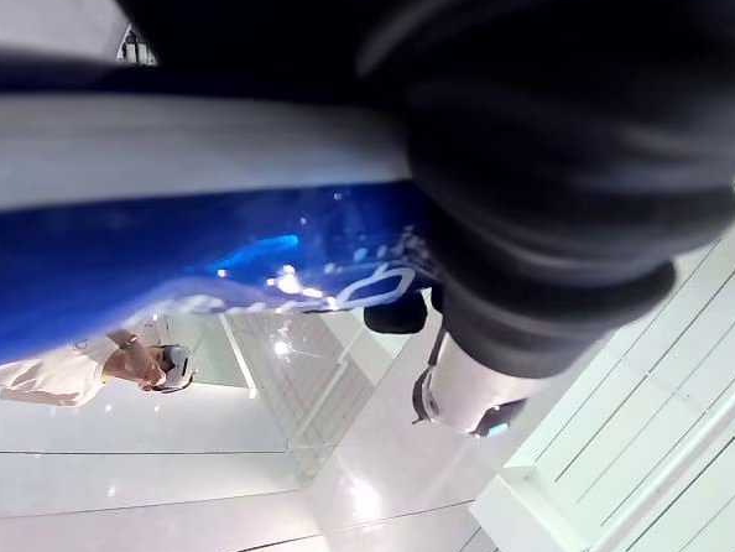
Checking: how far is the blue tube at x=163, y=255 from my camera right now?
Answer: about 5.5 cm
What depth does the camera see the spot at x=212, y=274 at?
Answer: about 7.4 cm
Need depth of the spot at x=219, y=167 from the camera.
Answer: about 5.3 cm
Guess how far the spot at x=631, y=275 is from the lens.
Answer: about 6.5 cm
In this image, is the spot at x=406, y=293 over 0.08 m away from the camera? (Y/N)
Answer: Y
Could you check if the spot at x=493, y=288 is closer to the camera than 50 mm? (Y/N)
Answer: N
